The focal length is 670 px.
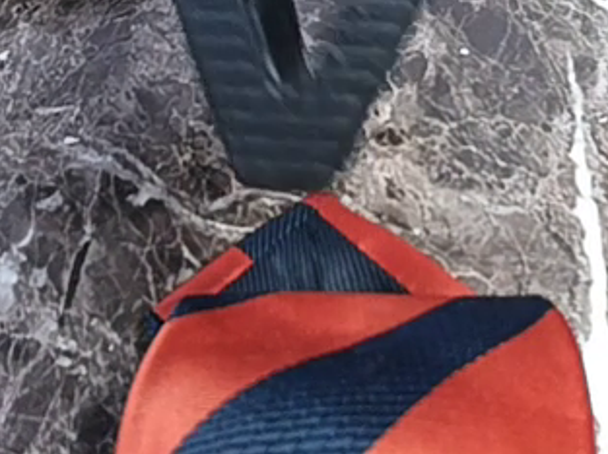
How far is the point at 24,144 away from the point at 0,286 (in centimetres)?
4.1

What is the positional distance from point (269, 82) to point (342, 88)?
0.010 metres

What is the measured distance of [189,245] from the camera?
0.148m

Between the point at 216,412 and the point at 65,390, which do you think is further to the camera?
the point at 65,390

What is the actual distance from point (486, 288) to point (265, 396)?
0.279 feet

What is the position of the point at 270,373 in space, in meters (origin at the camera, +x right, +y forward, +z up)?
(-0.004, 0.074, -0.016)

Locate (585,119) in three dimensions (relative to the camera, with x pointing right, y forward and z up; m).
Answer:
(0.077, 0.171, 0.029)

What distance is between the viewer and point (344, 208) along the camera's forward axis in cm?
15.1

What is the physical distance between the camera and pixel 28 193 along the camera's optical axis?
155 mm

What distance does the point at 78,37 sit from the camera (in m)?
0.185

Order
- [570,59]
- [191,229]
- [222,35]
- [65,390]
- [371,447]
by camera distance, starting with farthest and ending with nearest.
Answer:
[570,59] > [191,229] > [65,390] > [222,35] > [371,447]

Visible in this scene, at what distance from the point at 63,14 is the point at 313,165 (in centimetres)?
13.6

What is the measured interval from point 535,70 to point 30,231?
0.143 m

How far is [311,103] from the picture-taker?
0.298ft

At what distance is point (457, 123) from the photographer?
0.169m

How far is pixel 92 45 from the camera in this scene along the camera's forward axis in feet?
0.602

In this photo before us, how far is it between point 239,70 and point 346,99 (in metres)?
0.015

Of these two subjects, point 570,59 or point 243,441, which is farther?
point 570,59

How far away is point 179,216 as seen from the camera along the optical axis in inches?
5.99

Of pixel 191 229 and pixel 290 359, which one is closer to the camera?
pixel 290 359

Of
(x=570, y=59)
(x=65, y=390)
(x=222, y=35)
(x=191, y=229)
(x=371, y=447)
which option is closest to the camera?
(x=371, y=447)

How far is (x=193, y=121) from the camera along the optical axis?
0.551 feet

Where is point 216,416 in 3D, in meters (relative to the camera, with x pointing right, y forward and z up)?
(-0.009, 0.070, -0.020)
